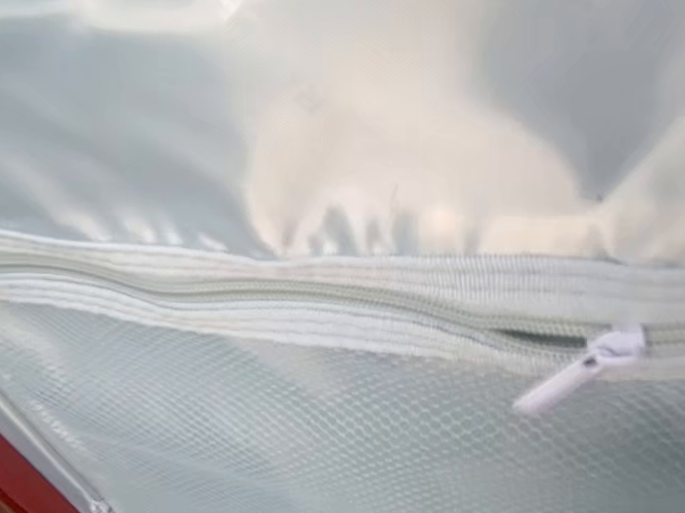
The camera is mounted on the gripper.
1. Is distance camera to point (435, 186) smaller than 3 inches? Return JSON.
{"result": false}
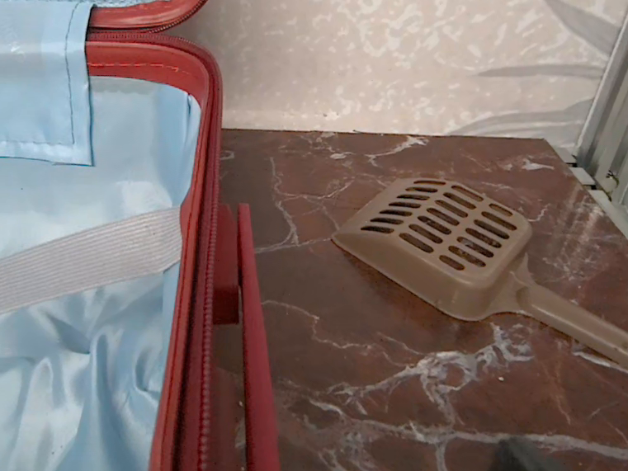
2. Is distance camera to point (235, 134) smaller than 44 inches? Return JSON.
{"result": true}
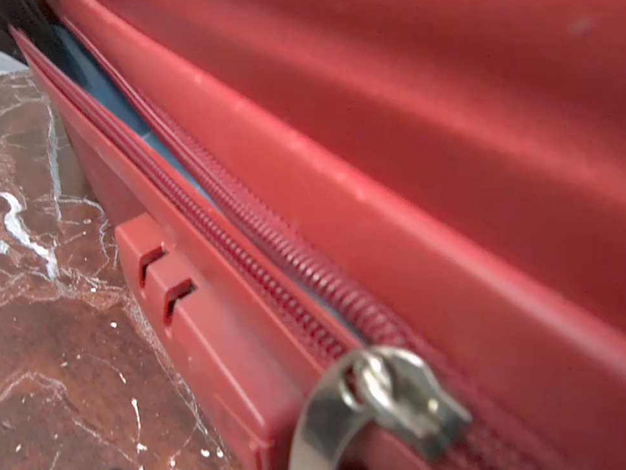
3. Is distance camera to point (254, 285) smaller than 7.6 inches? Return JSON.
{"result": true}
